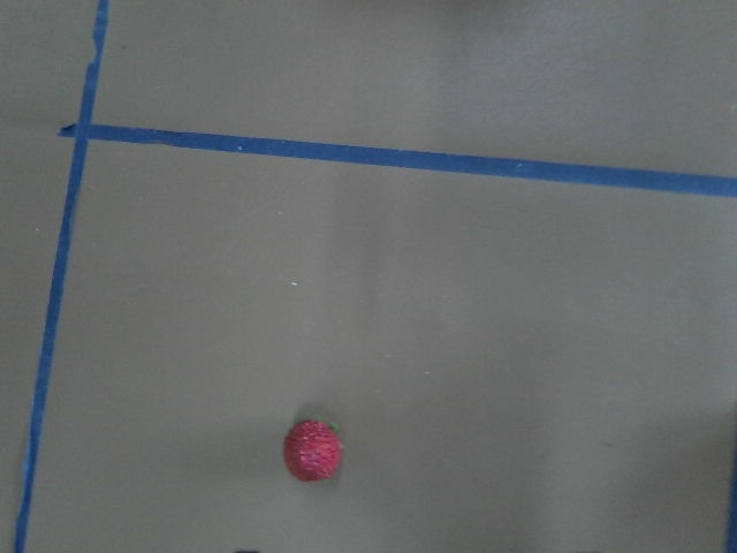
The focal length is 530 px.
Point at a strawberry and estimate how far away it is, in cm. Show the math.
Position in the image: (313, 448)
Opposite edges: (312, 421), (312, 480)
Size in pixels = 480 - 421 = 59 px
True size: about 3.0 cm
Distance = focal length * true size / size in pixels = 530 * 3.0 / 59 = 26.9 cm
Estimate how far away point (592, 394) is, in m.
0.275
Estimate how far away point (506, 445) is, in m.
0.282
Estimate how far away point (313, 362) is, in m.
0.306
